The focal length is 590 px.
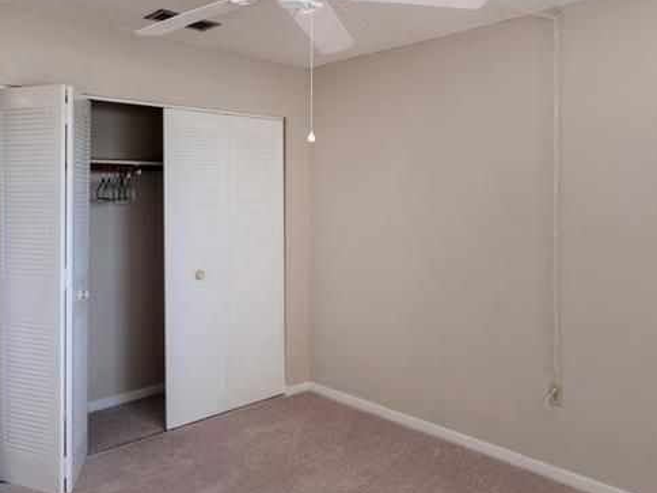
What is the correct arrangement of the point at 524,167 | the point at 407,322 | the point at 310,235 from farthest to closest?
the point at 310,235, the point at 407,322, the point at 524,167

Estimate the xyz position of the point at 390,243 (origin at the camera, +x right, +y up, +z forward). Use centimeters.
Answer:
(43, 3, 398)

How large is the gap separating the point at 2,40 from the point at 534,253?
9.92 ft

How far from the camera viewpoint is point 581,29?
2.83 metres

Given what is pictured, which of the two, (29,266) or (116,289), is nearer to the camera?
(29,266)

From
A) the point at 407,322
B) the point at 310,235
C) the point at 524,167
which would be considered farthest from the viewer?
the point at 310,235

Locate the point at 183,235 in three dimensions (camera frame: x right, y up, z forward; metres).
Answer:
(-0.91, 0.08, 3.94)

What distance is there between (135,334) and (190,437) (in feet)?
3.43

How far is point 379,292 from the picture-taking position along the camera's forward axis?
4.09 metres

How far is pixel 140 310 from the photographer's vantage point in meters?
4.50

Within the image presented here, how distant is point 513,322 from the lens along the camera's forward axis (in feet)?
10.8

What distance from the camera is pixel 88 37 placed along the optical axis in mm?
3493

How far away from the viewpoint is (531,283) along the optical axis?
3.18 metres

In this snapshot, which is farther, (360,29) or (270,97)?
(270,97)

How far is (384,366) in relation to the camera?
160 inches

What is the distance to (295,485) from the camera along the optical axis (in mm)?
3163

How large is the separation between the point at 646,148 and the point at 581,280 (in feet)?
2.38

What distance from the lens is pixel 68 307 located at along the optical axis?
3.11 metres

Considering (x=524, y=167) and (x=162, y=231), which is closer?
(x=524, y=167)

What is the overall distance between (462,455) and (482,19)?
2.50 metres

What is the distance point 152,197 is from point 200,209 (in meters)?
0.65

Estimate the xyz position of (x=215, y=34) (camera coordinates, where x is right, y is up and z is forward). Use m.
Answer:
(-0.68, 1.31, 3.65)

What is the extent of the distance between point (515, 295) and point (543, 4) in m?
1.56
